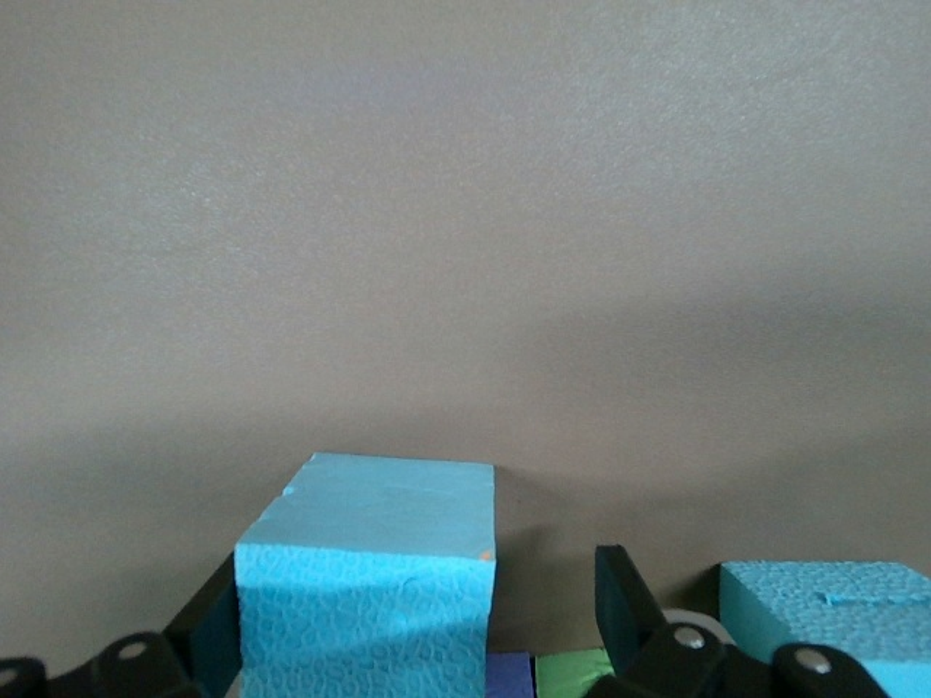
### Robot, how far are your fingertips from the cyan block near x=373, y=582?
roughly 43 mm

